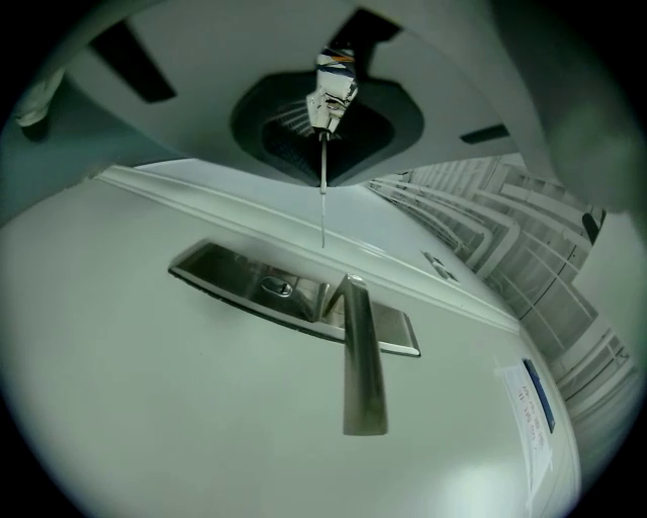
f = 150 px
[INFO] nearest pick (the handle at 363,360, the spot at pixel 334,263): the handle at 363,360
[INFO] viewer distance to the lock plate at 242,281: 6 inches
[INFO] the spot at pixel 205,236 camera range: 8 inches
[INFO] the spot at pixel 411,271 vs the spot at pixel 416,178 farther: the spot at pixel 416,178
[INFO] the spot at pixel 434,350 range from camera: 7 inches
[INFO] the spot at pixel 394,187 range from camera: 116 inches
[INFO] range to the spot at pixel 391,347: 6 inches
